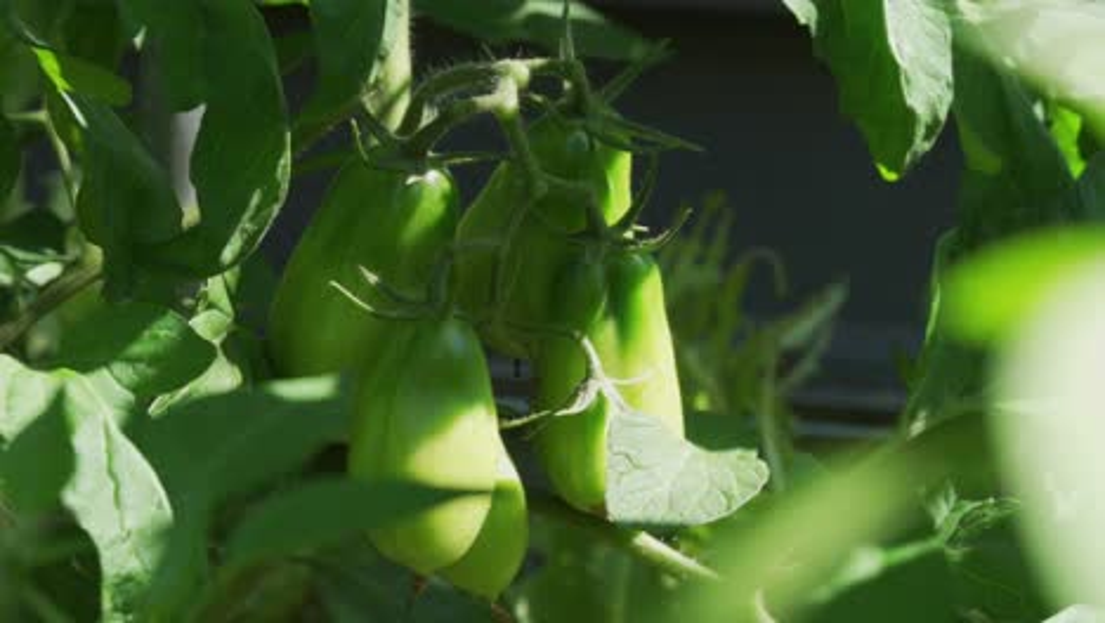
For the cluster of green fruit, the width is one hundred eight millimetres.
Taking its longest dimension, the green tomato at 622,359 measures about seventy-one millimetres.
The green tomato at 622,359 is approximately thirty-nine millimetres in width.
